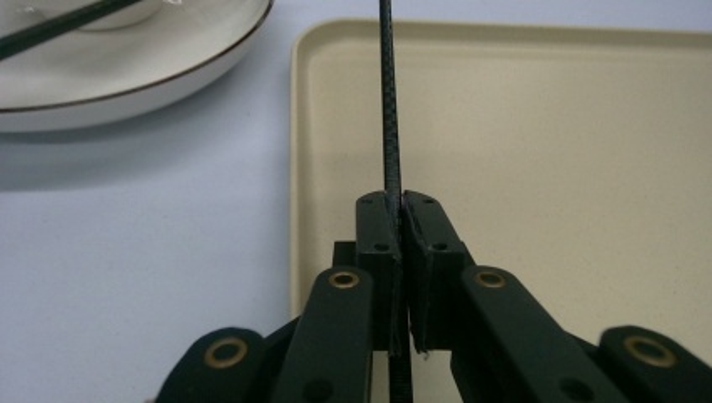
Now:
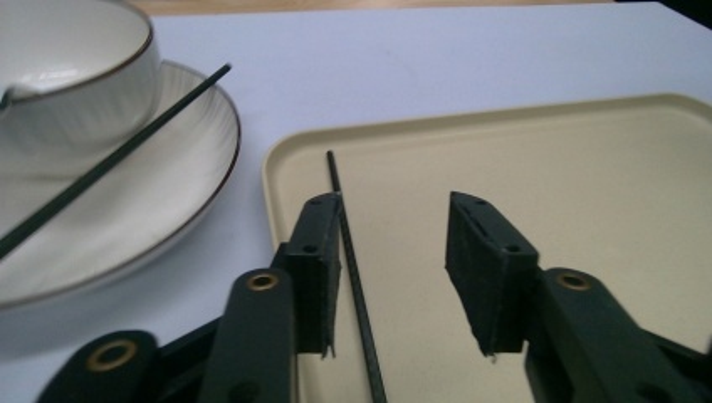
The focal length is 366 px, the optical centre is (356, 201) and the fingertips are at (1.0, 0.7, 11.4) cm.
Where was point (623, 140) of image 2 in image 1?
out of view
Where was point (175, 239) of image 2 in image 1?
[185, 86]
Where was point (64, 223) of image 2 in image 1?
[71, 70]
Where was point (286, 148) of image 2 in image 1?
[323, 34]
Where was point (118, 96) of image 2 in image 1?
out of view
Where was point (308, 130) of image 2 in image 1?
[353, 17]
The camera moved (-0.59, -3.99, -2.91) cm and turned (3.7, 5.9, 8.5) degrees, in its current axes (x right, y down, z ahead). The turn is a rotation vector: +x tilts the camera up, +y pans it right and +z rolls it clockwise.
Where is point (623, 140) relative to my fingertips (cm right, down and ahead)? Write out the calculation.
In image 1: out of view, so can't triangulate
Depth: about 28.0 cm
Right of the camera: about 20.7 cm
Down from the camera: about -4.8 cm
From the fingertips = (right, down, depth) - fingertips = (20.7, -4.8, 28.0) - (1.0, 0.7, 11.4) = (19.7, -5.5, 16.6) cm
Is that point where the fingertips would close? no
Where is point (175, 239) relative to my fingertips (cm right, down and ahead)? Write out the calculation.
In image 1: (185, 86)
Lens distortion: small
Without the rotation = (185, 86) rotated by (-3.7, -5.9, -8.5) degrees = (126, 136)
Parallax in y = 136 - 239 = -103 px
Pixels from centre = 136 - 201 = -65 px
Depth = (focal length * move down - pixels from centre * move ahead) / parallax = (366 * (-3.99) - (-65) * (-2.91)) / (-103) = (-1460.34 - 189.15) / (-103) = -1649.49 / (-103) = 16.0 cm
Right of the camera = (x - centre x) * depth / focal length = (175 - 356) * 16.0 / 366 = -7.9 cm
Down from the camera = (y - centre y) * depth / focal length = (239 - 201) * 16.0 / 366 = 1.7 cm
From the fingertips = (right, down, depth) - fingertips = (-7.9, 1.7, 16.0) - (1.0, 0.7, 11.4) = (-8.9, 1.0, 4.6) cm
Is that point where the fingertips would close? no
